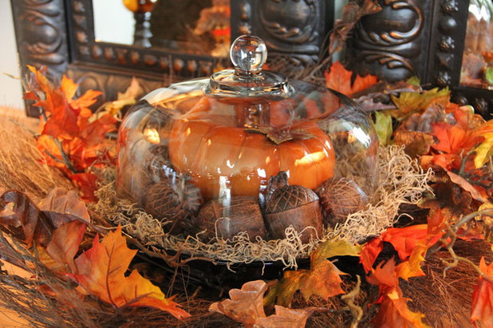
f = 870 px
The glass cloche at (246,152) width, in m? 0.280 metres
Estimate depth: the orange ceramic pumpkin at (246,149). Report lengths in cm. 92.0 centimetres
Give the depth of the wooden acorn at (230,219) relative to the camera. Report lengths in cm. 91.3 centimetres
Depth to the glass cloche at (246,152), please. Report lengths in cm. 91.9 centimetres
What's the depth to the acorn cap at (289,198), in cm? 90.4 centimetres
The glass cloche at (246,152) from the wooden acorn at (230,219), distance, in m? 0.072 metres
